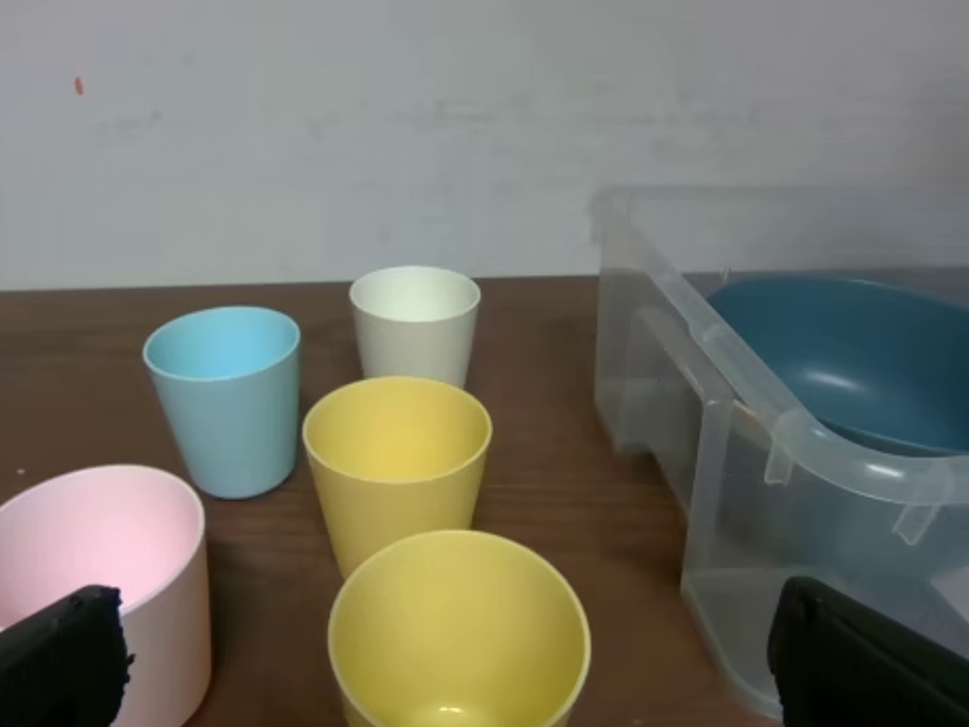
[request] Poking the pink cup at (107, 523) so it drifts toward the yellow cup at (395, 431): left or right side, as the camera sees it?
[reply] Left
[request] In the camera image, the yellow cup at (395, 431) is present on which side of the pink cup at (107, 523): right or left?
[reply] Right
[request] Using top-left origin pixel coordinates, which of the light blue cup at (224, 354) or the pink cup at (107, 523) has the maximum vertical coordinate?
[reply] The pink cup
